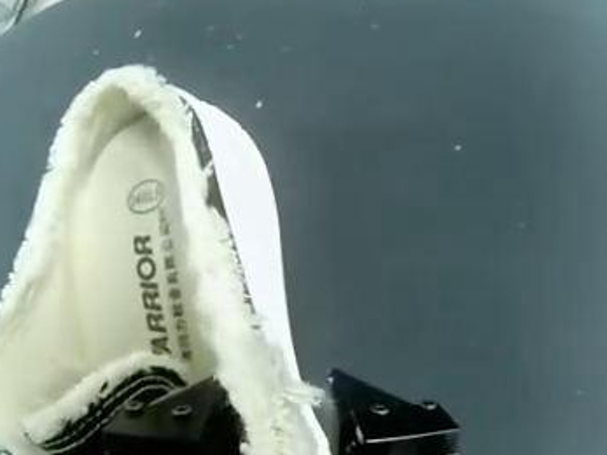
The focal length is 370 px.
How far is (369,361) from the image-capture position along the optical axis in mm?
133

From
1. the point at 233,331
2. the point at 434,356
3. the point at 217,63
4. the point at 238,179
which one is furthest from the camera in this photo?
the point at 217,63

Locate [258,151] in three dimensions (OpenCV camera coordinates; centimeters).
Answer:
(-1.8, -3.0, 14.5)

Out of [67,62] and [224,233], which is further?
[67,62]

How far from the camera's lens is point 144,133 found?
0.403 ft

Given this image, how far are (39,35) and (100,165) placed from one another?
0.548 feet

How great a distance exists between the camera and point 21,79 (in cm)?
18.0

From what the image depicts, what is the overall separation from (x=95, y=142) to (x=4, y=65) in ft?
0.60

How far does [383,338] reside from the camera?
13.3 centimetres

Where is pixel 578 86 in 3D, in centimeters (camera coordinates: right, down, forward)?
(13.2, -6.8, 13.1)

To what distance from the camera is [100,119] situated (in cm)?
11.5

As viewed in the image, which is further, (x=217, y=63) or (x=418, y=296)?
(x=217, y=63)

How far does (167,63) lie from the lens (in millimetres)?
160

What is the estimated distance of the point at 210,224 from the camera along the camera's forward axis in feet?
0.28

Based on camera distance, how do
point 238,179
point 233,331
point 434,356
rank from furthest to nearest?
point 434,356, point 238,179, point 233,331

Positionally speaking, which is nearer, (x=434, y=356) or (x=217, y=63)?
(x=434, y=356)

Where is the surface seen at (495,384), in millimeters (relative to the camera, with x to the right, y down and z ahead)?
(78, 61, 125)

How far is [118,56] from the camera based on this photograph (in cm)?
16.6

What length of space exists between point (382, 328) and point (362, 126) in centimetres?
7.9

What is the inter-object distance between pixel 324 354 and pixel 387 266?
41mm

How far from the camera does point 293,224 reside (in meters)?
0.14

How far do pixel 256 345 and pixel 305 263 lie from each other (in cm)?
7.0

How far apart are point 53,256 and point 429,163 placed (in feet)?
0.46
